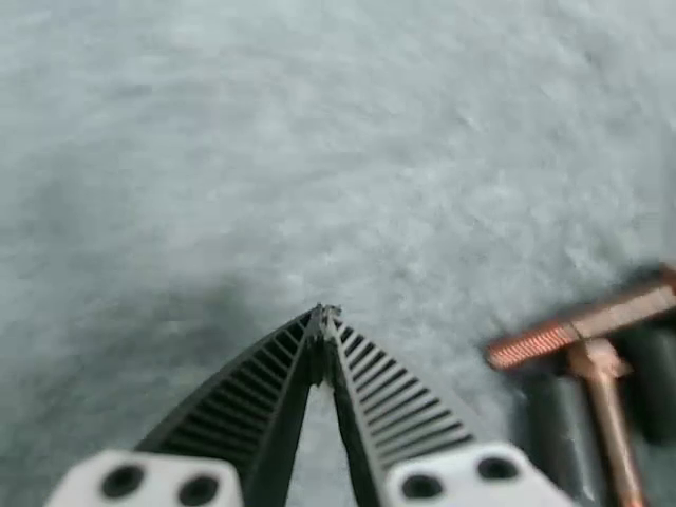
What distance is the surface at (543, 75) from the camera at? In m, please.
The depth is 0.215 m.
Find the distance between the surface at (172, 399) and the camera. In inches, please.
It's 6.9 in away.
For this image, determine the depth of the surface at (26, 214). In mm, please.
Roughly 210 mm.
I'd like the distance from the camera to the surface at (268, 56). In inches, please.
9.1 in from the camera.
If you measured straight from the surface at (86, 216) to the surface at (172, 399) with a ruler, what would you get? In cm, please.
Best guess: 9.1 cm.
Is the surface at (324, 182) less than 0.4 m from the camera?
yes
